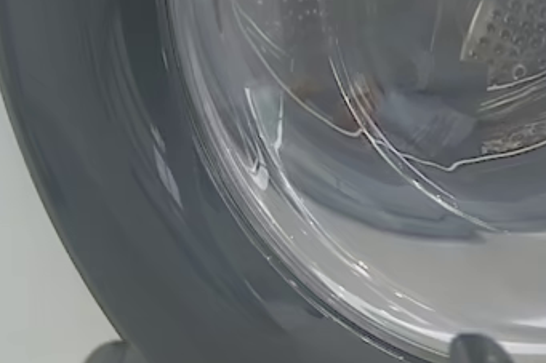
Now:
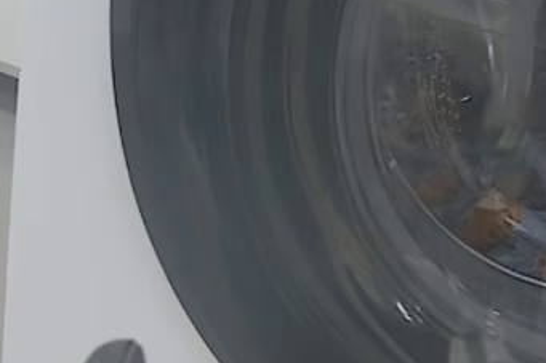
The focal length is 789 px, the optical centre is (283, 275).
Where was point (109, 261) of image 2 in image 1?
[7, 182]
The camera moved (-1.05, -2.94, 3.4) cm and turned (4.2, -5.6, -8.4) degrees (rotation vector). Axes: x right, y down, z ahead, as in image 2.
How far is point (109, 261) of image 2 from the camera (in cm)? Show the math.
Match in image 1: (7, 182)
Lens distortion: small
With the camera's turn undone = (7, 182) rotated by (-4.2, 5.6, 8.4) degrees = (104, 210)
Disparity in y = 210 − 261 = -51 px
Pixels from centre = 210 − 275 = -65 px
Depth = (focal length × move down − pixels from centre × move ahead) / disparity = (789 × (-2.94) − (-65) × 3.4) / (-51) = (-2319.66 − (-221)) / (-51) = -2098.66 / (-51) = 41.2 cm
